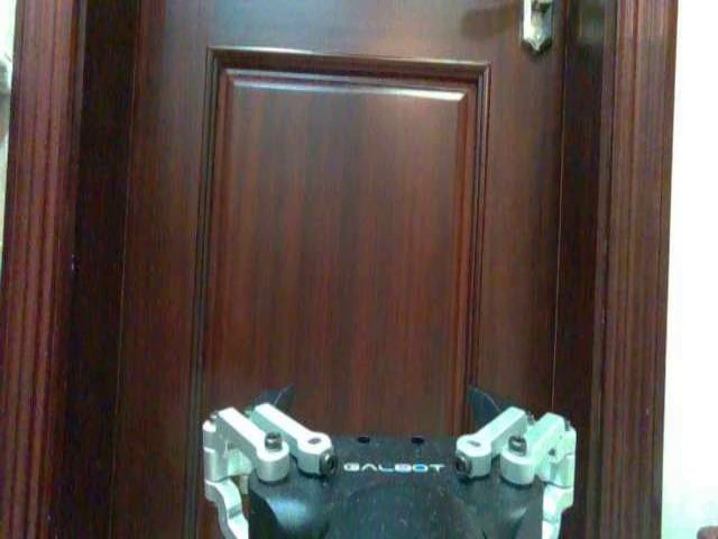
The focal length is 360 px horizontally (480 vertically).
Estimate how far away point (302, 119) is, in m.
0.562
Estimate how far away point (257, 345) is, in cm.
55.4
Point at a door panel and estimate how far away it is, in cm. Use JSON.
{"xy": [336, 236], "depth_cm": 55.7}
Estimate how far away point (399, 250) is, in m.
0.556
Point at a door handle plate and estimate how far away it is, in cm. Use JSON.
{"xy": [536, 26], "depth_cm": 55.3}
